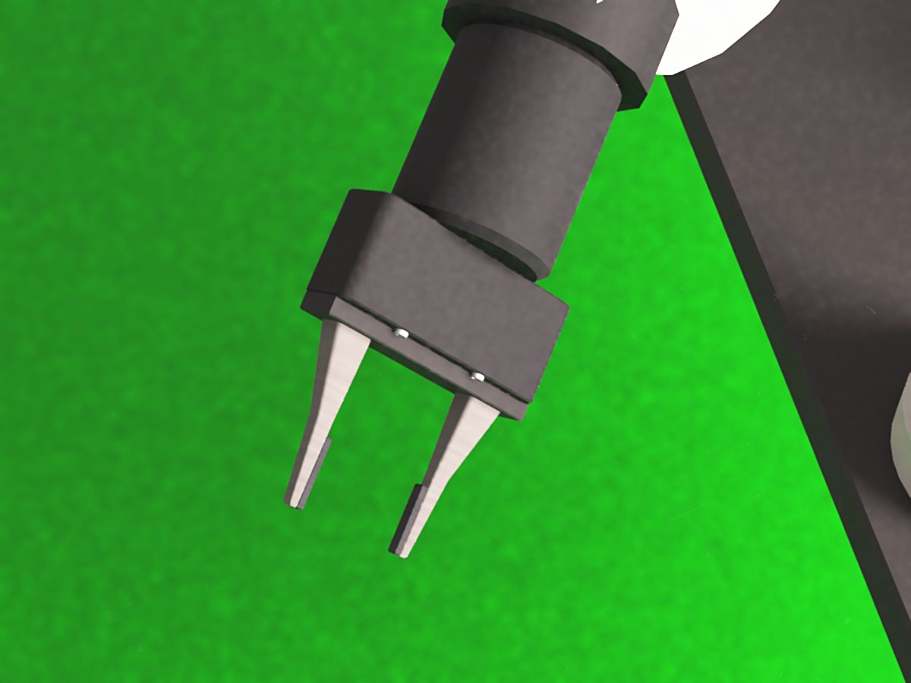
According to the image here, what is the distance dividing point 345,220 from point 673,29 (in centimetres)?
12.4

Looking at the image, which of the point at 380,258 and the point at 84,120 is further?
the point at 84,120

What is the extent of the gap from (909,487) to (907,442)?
0.023 meters

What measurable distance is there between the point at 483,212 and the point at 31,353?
63.72 inches

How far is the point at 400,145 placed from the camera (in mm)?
2309

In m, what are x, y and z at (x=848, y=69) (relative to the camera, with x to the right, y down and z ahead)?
(0.224, -0.155, 1.044)

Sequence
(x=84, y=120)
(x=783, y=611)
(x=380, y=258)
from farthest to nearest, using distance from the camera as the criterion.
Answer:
1. (x=84, y=120)
2. (x=783, y=611)
3. (x=380, y=258)

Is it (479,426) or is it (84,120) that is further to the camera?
(84,120)

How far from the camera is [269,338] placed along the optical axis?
2110 mm

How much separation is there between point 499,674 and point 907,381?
41.19 inches

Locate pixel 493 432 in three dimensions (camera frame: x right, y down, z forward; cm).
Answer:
(4.3, 10.1, 203.5)

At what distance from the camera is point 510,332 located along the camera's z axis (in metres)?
0.574

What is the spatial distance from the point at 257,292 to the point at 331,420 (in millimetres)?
1621

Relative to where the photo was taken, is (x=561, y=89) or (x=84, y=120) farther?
(x=84, y=120)

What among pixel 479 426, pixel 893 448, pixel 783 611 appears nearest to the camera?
pixel 479 426

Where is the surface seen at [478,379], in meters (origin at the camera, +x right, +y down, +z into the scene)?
(0.007, 0.012, 0.569)

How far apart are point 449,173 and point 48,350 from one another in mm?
1609

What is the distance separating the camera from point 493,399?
57.8 centimetres

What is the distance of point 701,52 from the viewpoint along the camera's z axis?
0.603 metres

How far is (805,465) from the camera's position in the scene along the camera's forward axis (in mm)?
2017

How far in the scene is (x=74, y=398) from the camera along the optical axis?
2.050 m

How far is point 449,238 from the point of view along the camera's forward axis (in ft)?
1.818

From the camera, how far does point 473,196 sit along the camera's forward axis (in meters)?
0.548
